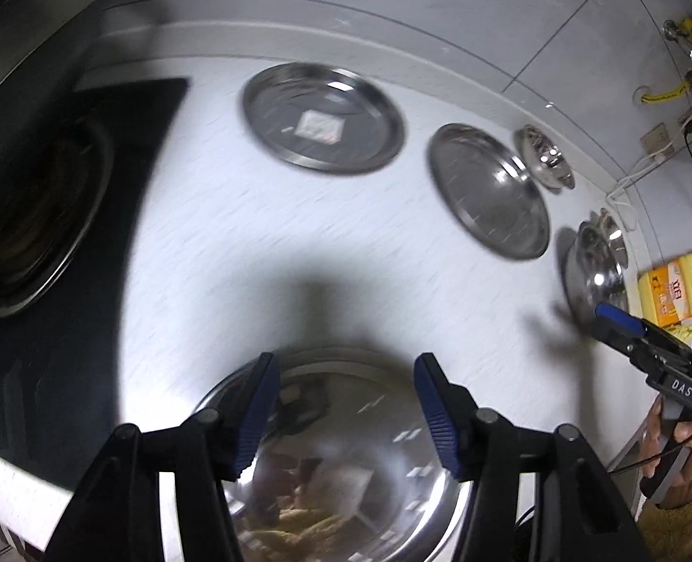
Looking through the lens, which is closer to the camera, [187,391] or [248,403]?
[248,403]

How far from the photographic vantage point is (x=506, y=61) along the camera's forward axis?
0.28 meters

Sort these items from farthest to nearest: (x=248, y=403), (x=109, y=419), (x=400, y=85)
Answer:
1. (x=400, y=85)
2. (x=109, y=419)
3. (x=248, y=403)

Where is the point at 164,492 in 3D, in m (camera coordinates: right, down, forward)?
(-0.128, 0.148, 0.139)

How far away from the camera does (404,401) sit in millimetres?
198

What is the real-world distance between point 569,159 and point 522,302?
443 mm

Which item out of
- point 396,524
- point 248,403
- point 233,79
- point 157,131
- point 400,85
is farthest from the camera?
point 400,85

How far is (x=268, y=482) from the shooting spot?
0.15 m

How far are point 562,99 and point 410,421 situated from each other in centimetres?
52.5

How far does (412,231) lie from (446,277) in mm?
51

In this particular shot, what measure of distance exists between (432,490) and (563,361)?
23.2 centimetres

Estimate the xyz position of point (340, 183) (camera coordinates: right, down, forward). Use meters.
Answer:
(-0.005, -0.086, 0.252)

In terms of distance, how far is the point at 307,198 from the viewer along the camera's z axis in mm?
237

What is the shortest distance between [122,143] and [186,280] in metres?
0.15

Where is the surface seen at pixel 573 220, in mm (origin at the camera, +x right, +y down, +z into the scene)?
(396, -105, 398)

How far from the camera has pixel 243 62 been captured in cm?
27.0

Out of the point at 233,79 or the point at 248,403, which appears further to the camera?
the point at 233,79

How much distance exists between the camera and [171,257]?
0.19 meters

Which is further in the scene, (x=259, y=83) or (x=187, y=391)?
(x=259, y=83)

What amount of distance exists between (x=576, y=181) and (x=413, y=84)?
1.427ft

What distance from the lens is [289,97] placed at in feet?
0.88

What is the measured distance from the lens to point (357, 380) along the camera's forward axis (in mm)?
194

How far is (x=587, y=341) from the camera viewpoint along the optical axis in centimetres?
31.1
